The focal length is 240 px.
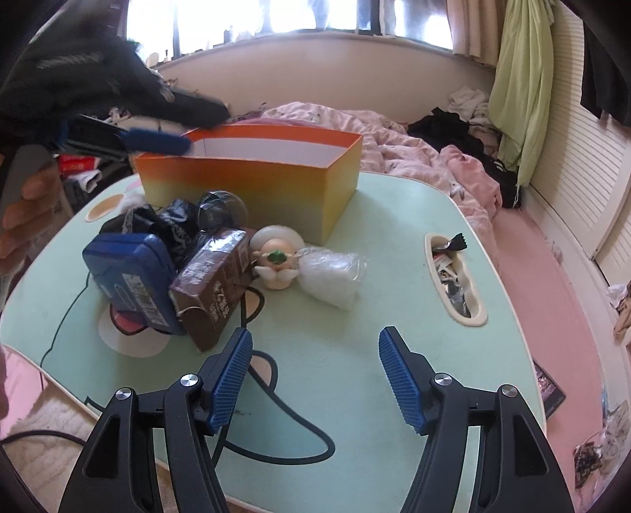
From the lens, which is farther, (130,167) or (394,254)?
(130,167)

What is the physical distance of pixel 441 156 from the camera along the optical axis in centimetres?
60.6

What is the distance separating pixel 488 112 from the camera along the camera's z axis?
28.33 inches

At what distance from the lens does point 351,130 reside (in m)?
0.632

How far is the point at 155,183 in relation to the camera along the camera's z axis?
0.218 meters

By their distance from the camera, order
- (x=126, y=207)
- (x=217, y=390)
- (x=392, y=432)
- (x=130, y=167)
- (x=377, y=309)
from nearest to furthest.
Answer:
(x=217, y=390), (x=392, y=432), (x=377, y=309), (x=126, y=207), (x=130, y=167)

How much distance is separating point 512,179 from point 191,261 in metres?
1.115

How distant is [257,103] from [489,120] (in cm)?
127.1

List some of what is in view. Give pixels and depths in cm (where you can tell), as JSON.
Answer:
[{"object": "brown carton", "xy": [212, 283], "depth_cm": 11.7}, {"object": "shiny silver ball", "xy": [224, 206], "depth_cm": 15.6}, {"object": "black cable", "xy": [45, 433]}, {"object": "clear plastic bag", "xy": [335, 272]}, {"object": "small doll", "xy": [276, 256], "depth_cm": 14.5}, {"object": "blue case", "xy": [130, 272], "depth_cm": 9.8}]

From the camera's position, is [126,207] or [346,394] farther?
[126,207]

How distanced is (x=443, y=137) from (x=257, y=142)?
3.197 ft

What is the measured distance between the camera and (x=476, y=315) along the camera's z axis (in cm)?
14.8

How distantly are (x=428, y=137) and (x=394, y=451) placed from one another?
110.7 cm

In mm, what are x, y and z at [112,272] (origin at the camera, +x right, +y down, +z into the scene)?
(-112, 2, 100)

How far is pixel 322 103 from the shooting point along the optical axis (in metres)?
1.139

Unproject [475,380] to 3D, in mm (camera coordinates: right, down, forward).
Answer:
(97, 68, 113)

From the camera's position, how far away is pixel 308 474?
0.083 meters

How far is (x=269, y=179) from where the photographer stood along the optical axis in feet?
0.565
